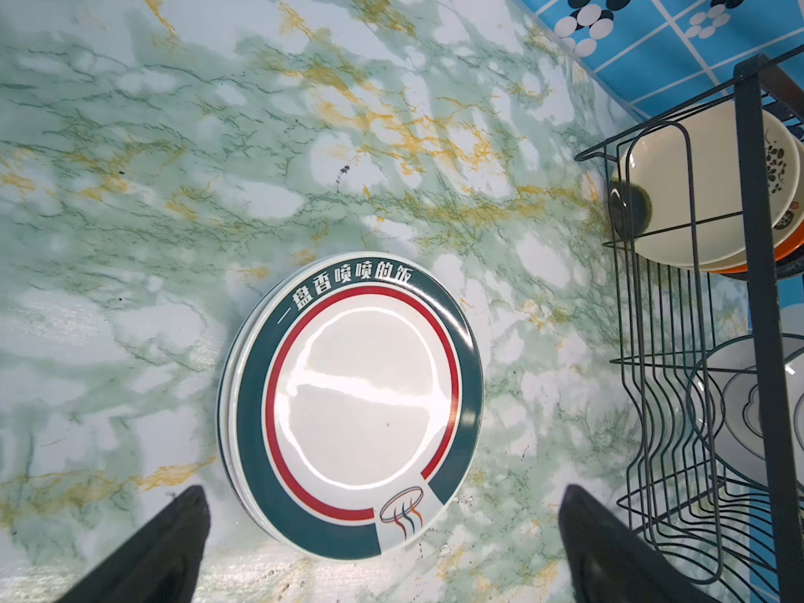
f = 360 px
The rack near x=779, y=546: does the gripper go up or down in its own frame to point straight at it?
Down.
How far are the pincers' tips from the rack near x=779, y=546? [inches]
About 13.5 inches.
